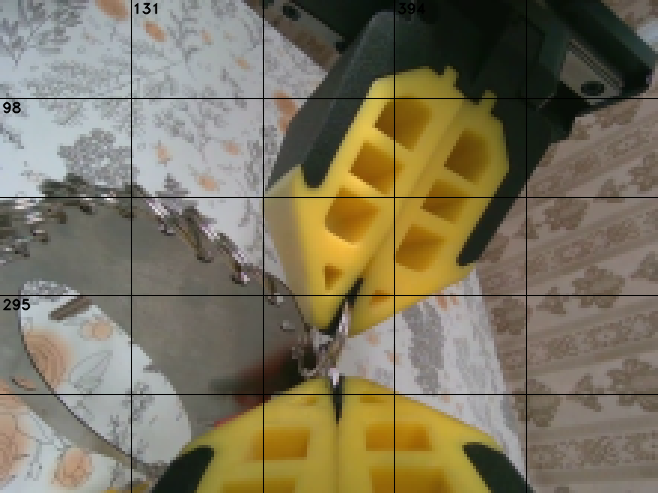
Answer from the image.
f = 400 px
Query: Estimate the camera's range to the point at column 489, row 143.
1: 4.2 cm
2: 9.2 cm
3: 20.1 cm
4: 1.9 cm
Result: 2: 9.2 cm
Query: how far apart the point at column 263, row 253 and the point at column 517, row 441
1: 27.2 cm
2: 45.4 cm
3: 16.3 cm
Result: 2: 45.4 cm
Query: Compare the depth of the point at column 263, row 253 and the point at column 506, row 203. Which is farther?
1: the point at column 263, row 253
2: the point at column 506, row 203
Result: 1: the point at column 263, row 253
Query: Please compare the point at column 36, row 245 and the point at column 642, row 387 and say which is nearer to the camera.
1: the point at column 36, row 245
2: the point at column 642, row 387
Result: 1: the point at column 36, row 245
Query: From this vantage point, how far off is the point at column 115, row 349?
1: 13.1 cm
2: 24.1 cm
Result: 2: 24.1 cm
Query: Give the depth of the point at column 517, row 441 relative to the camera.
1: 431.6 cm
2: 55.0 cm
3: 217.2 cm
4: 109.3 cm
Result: 2: 55.0 cm
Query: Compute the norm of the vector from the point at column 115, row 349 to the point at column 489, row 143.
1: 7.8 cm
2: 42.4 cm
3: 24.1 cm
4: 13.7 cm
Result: 3: 24.1 cm
